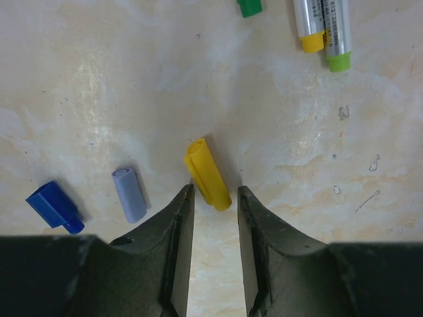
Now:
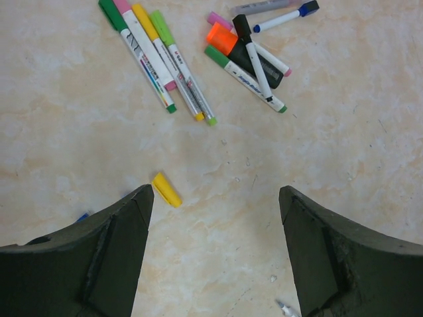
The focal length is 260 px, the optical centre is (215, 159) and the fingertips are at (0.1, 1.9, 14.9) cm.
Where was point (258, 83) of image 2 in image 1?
out of view
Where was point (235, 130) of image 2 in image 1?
[384, 92]
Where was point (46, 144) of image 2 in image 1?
out of view
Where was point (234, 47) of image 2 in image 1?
out of view
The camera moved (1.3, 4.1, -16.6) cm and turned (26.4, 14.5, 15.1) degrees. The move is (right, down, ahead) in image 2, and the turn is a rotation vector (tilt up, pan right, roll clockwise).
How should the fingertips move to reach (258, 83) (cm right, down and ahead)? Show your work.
In image 1: out of view, so can't triangulate
Estimated depth ≈ 31.1 cm
Right of the camera = (x − centre x) × depth / focal length = (258 − 215) × 31.1 / 260 = 5.1 cm
Down from the camera = (y − centre y) × depth / focal length = (83 − 159) × 31.1 / 260 = -9.1 cm
Offset = (right, down, depth) − fingertips = (5.1, -9.1, 31.1) − (0.1, 1.9, 14.9) = (5.0, -11.0, 16.2) cm
Between the fingers? no
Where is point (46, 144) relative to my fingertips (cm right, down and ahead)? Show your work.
In image 1: out of view, so can't triangulate
Estimated depth ≈ 25.2 cm
Right of the camera ≈ -16.7 cm
Down from the camera ≈ -1.5 cm
Offset = (right, down, depth) − fingertips = (-16.7, -1.5, 25.2) − (0.1, 1.9, 14.9) = (-16.8, -3.4, 10.3) cm
Between the fingers? no
